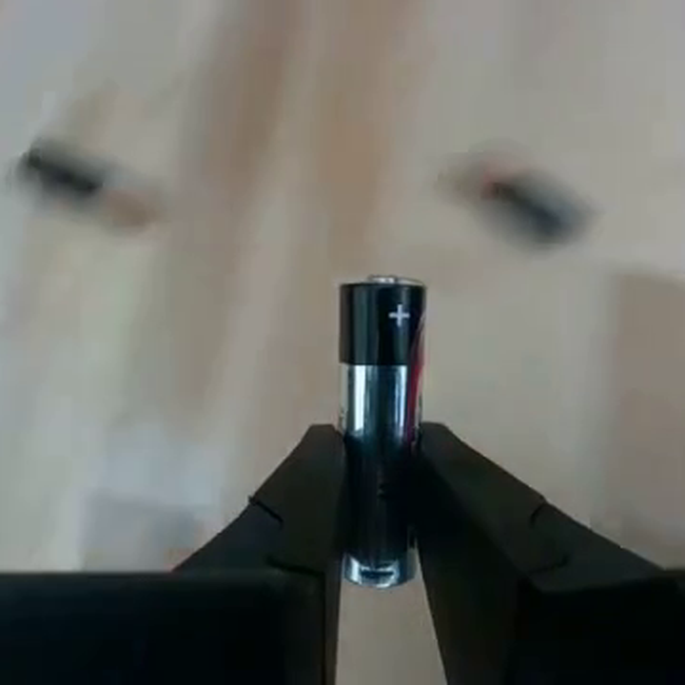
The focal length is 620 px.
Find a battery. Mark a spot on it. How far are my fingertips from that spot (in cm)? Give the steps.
Where the fingertips would meet: at (379, 456), depth ≈ 11.0 cm
Battery: at (377, 381), depth ≈ 9.0 cm
Ahead = object depth - fingertip depth = 9.0 - 11.0 = -2.0 cm
Right of the fingertips ≈ -0.2 cm
Down from the fingertips ≈ -1.4 cm
Straight-line distance = sqrt(ahead^2 + right^2 + down^2) = sqrt((-2.0)^2 + (-0.2)^2 + (-1.4)^2) = 2.4 cm
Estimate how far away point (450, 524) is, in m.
0.079
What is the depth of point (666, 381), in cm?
22.3
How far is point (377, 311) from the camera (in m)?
0.088
